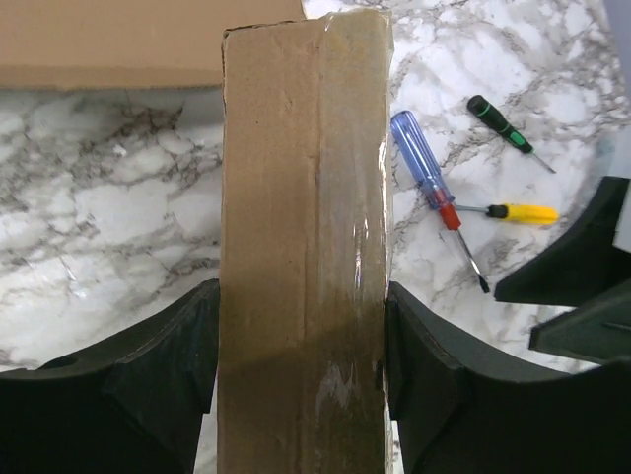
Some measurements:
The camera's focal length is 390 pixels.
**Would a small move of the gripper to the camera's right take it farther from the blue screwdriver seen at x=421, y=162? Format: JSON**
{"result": "no"}

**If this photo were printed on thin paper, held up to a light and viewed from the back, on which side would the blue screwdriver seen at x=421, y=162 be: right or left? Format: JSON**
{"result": "left"}

